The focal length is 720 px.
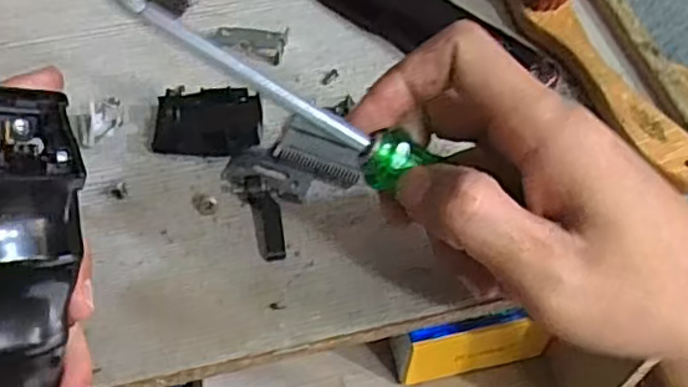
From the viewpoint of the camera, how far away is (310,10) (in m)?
0.404

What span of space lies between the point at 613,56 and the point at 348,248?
0.182m

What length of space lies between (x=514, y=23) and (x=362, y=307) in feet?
0.623

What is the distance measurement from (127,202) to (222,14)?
129 mm

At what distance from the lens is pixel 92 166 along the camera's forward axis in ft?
1.134

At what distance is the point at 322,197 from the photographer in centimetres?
33.5

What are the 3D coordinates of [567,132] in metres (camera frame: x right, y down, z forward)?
(0.069, -0.019, 0.224)

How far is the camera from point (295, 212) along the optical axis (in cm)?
33.1

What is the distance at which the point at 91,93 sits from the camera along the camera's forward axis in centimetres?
36.9

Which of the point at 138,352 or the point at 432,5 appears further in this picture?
the point at 432,5

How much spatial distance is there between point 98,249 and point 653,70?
0.934 feet

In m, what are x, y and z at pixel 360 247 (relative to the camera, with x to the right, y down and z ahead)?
(0.007, 0.024, 0.320)

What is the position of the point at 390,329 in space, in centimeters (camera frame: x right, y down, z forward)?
(1.9, 5.7, 30.3)

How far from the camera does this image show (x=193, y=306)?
0.306m

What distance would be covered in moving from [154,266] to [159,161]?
0.193ft

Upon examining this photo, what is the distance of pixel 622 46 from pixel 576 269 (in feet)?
0.688

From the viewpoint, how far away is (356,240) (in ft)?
1.054

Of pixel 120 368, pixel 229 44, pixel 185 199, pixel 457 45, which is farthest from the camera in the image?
pixel 229 44

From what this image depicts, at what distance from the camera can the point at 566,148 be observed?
22.3 cm

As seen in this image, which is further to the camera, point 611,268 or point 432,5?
point 432,5

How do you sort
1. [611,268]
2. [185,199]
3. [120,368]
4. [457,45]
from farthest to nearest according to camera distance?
[185,199] → [120,368] → [457,45] → [611,268]

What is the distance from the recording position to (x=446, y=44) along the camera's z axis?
0.241 meters

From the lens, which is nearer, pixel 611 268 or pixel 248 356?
pixel 611 268
